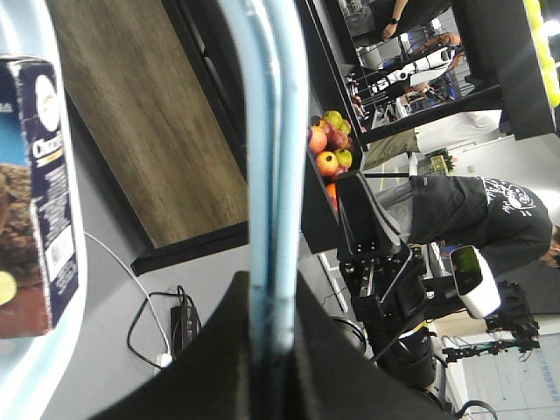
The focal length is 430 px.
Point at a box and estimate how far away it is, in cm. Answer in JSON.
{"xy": [38, 244], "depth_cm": 18.8}
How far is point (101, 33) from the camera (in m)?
1.141
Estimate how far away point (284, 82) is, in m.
0.073
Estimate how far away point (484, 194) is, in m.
2.083
